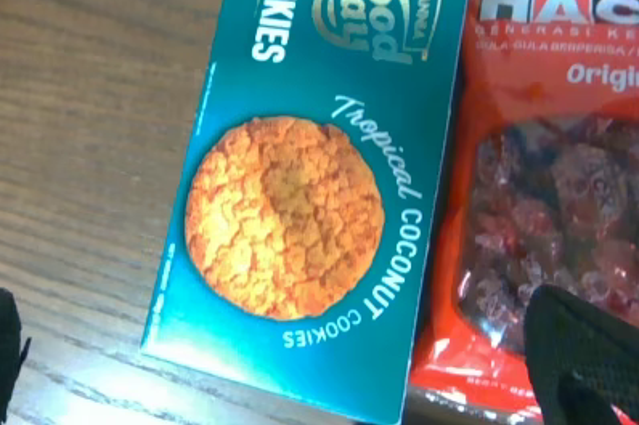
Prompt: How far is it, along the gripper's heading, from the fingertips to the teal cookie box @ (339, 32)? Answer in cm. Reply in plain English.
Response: The forward distance from the fingertips along the tool axis to the teal cookie box @ (339, 32) is 9.2 centimetres.

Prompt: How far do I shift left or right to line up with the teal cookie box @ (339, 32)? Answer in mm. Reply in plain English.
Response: Lining my fingers up with the teal cookie box @ (339, 32) takes a sideways move of 23 millimetres right.

